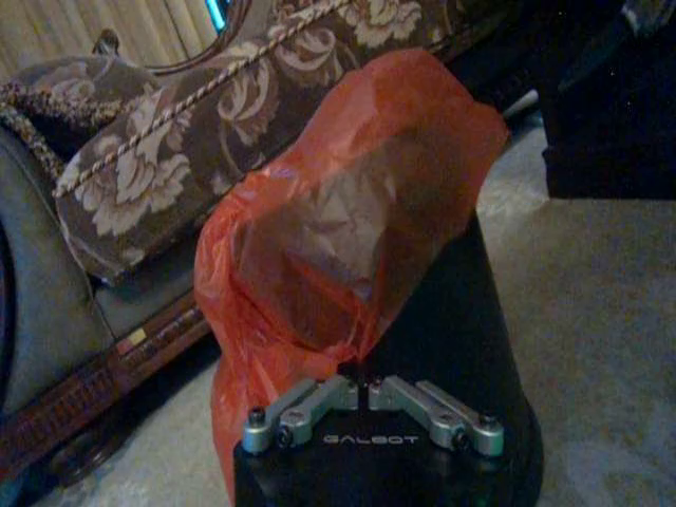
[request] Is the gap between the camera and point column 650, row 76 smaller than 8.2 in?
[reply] no
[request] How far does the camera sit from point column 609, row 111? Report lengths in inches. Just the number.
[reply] 21.4
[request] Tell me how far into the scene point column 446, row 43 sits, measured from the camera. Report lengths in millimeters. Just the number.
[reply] 848
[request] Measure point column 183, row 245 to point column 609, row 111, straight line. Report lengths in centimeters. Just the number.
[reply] 82.4
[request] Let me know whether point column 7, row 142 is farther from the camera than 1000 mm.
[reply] no
